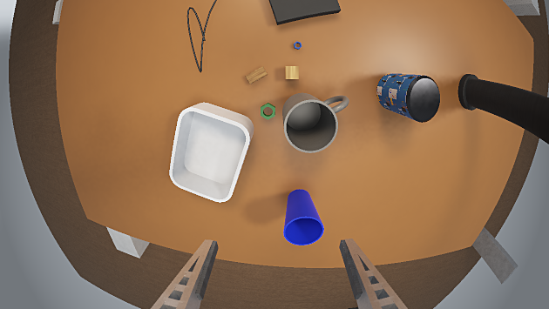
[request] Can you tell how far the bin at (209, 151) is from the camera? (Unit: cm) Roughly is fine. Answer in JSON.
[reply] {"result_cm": 39}
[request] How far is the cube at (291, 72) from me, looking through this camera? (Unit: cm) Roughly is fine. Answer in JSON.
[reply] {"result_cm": 32}
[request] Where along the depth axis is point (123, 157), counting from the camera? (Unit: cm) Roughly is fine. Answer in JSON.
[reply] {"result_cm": 41}
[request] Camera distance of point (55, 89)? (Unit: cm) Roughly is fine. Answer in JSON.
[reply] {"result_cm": 116}
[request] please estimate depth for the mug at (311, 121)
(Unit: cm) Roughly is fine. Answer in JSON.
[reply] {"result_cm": 37}
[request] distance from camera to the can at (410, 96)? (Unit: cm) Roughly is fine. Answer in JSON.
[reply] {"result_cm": 24}
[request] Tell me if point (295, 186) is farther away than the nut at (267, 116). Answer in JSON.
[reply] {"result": true}
